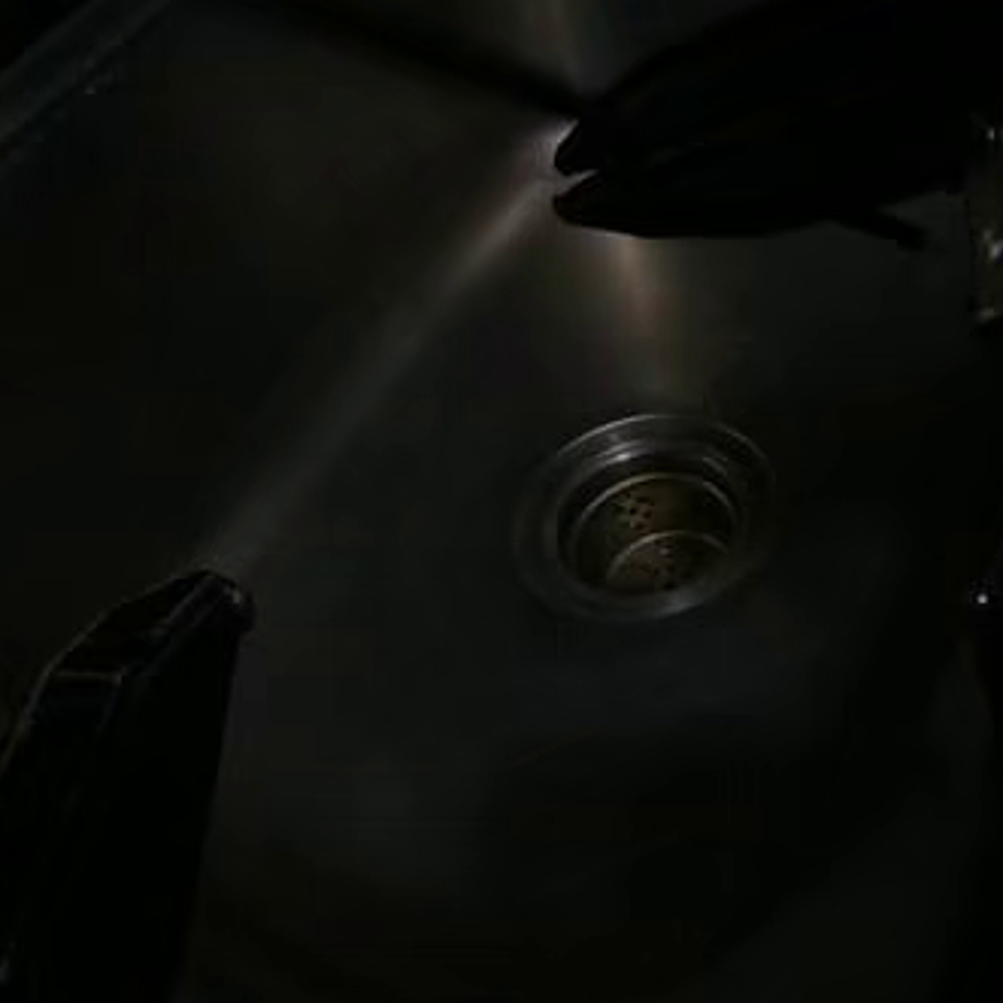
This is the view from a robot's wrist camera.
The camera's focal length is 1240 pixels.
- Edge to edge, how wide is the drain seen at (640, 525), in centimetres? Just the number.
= 10.3
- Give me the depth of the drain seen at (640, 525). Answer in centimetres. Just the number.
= 51.9
